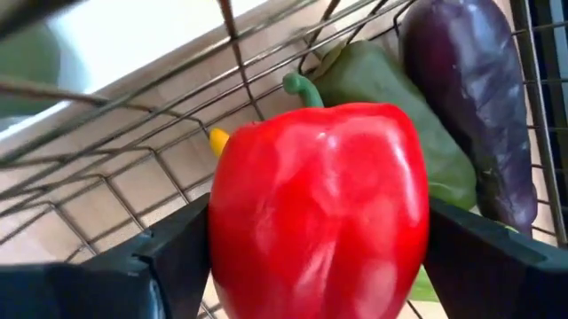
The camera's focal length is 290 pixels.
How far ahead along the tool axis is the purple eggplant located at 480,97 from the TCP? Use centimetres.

It's 3.5 cm.

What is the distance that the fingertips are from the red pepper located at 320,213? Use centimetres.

Around 3.9 cm, I'd say.

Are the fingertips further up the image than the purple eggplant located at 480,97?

No.

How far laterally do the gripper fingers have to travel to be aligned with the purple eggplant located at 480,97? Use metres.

My estimate is 0.079 m right.

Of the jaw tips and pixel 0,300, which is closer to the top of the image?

The jaw tips are nearer the top of the image than pixel 0,300.

